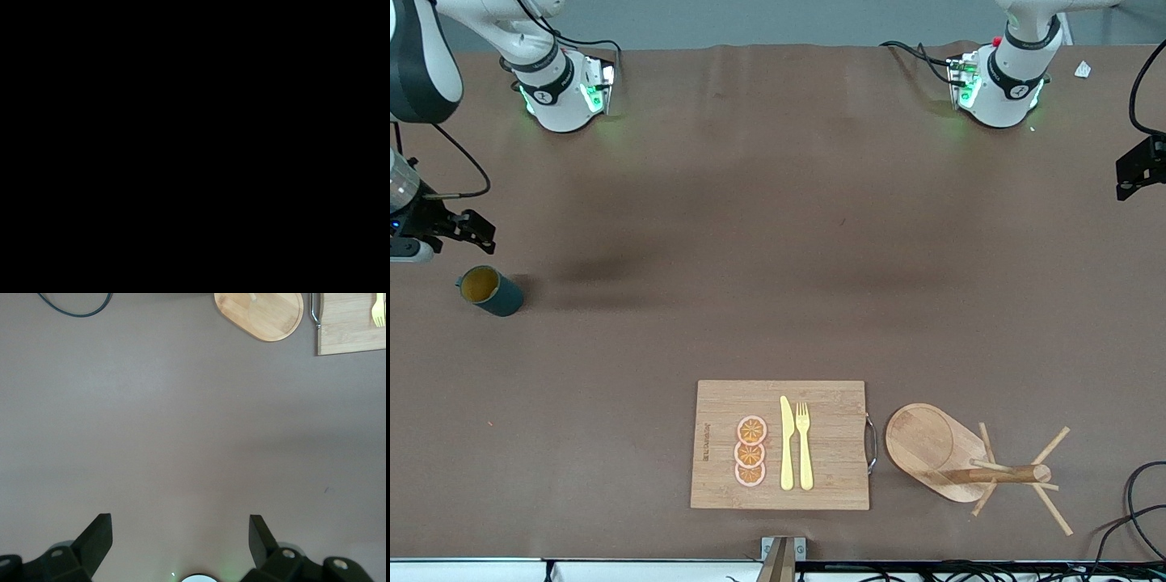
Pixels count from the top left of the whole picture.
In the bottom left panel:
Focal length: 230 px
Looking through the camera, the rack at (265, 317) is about 0.549 metres away.
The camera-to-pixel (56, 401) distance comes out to 0.622 metres.
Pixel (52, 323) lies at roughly 0.581 metres from the camera.
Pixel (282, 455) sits 0.628 metres from the camera.
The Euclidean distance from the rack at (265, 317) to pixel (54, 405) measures 0.587 metres.
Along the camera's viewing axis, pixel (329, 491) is 0.643 metres out.
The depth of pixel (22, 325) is 0.585 metres.
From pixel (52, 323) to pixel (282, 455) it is 0.682 metres.
